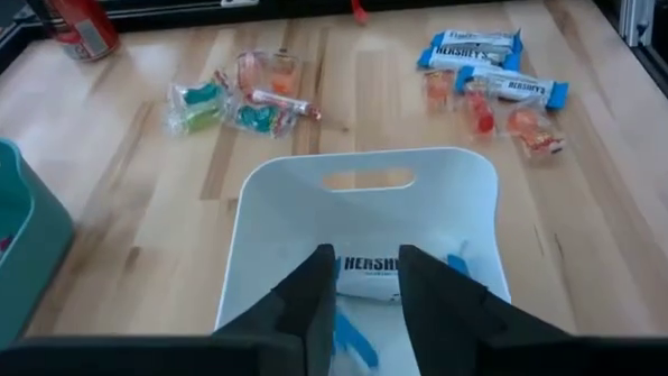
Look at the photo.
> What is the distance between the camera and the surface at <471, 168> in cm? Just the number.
20.0
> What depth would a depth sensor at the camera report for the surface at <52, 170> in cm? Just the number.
34.5
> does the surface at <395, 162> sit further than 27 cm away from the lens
no
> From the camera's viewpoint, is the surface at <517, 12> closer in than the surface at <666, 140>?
no
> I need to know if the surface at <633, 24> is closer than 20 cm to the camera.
no
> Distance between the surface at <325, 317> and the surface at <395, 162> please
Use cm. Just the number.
14.2
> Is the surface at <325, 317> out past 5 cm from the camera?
yes
